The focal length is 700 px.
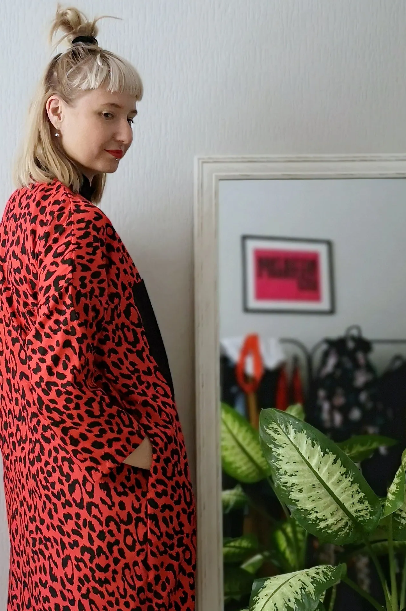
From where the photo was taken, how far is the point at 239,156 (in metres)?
1.61

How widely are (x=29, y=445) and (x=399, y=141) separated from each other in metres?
1.08

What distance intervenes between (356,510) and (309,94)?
0.97m

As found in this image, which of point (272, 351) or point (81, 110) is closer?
point (81, 110)

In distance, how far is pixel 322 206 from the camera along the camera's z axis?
1.62 m

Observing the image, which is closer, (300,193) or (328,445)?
(328,445)

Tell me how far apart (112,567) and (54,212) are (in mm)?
588

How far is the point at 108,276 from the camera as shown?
1164 millimetres

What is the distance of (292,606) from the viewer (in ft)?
3.49

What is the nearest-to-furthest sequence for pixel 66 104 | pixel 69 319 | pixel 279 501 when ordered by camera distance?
pixel 69 319, pixel 66 104, pixel 279 501

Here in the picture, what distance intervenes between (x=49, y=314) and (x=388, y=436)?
2.84ft

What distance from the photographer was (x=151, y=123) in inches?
64.1

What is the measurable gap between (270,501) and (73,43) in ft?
3.39

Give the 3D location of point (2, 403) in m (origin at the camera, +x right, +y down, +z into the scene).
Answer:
(-0.37, 0.18, 1.27)

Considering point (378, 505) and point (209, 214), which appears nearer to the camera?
point (378, 505)

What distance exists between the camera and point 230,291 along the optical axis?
5.22ft

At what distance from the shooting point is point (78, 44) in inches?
51.2

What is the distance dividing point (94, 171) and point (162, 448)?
54 centimetres

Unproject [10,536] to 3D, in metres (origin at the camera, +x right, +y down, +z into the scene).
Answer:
(-0.38, 0.46, 1.37)

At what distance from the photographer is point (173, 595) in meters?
1.19

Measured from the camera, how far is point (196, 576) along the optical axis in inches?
60.5

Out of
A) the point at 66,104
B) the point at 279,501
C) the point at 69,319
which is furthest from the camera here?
the point at 279,501

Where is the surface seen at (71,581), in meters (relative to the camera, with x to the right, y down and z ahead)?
(-0.21, 0.45, 1.13)
